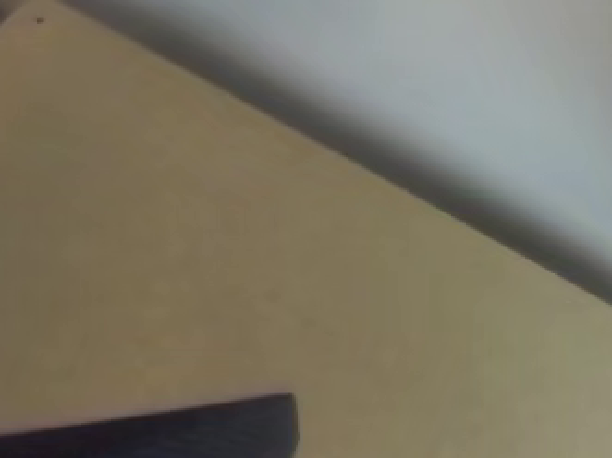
**Question:** Tell me how far into the scene the surface at x=513, y=137 sits, measured from the camera.
A: 571 millimetres
B: 2266 millimetres
C: 904 millimetres
D: 1431 millimetres
**Answer:** A

**Question:** How far is the surface at x=36, y=159 from where the picture was taken?
A: 398 millimetres
B: 264 millimetres
C: 599 millimetres
D: 175 millimetres
**Answer:** A

**Question:** Okay, how far behind the surface at x=150, y=285 does the surface at x=559, y=290 sit?
A: 124 millimetres
B: 222 millimetres
**Answer:** A

